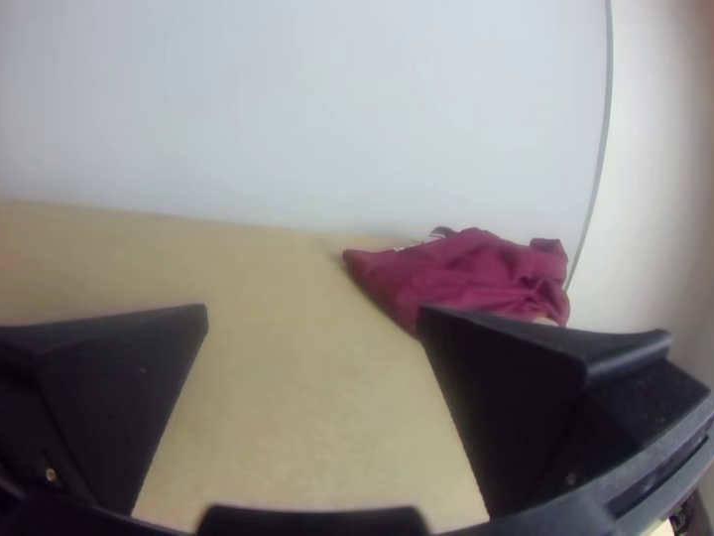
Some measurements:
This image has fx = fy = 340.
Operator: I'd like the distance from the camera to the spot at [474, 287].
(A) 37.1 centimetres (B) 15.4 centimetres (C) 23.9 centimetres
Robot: (A) 37.1 centimetres
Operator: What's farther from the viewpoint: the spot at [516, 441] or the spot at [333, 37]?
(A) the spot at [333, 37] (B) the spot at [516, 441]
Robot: (A) the spot at [333, 37]
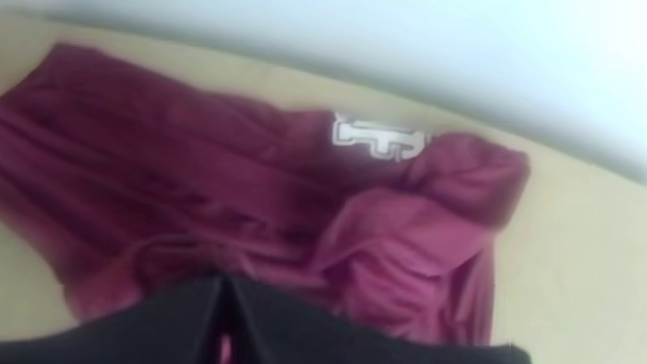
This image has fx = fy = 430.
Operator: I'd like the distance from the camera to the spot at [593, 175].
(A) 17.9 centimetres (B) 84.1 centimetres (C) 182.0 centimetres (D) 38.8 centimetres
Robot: (D) 38.8 centimetres
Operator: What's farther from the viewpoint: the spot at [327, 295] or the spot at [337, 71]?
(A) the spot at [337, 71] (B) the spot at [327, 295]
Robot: (A) the spot at [337, 71]
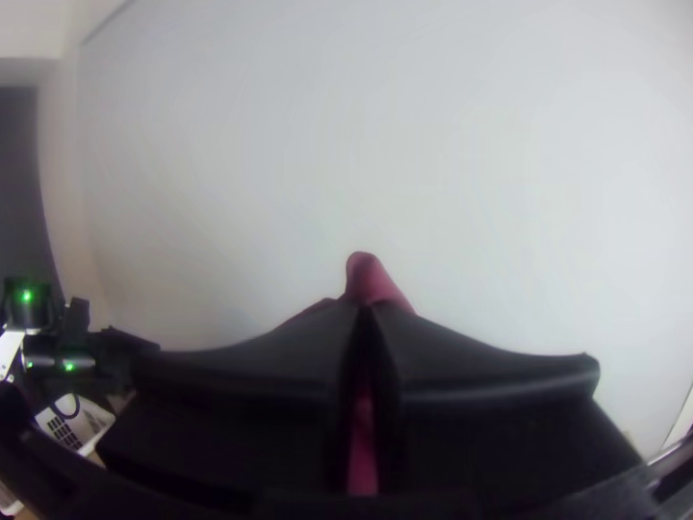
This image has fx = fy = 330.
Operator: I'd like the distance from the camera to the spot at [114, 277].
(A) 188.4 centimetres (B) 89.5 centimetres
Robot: (B) 89.5 centimetres
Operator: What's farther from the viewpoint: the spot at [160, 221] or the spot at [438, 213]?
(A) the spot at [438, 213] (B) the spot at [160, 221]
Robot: (B) the spot at [160, 221]
